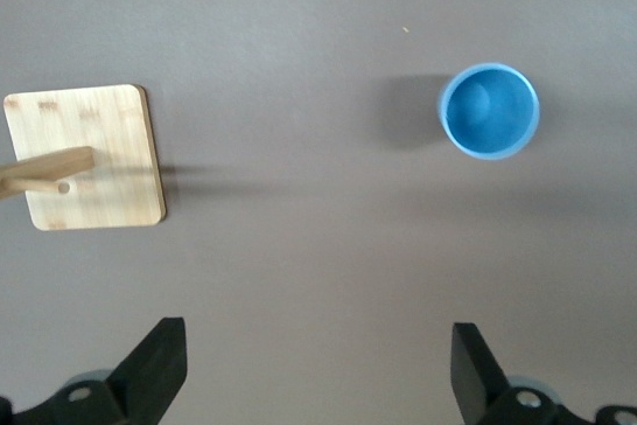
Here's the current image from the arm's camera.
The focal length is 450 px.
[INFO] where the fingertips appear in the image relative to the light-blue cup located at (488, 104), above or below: below
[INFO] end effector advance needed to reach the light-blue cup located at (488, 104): 31.9 centimetres
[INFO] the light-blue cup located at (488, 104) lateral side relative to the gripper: right
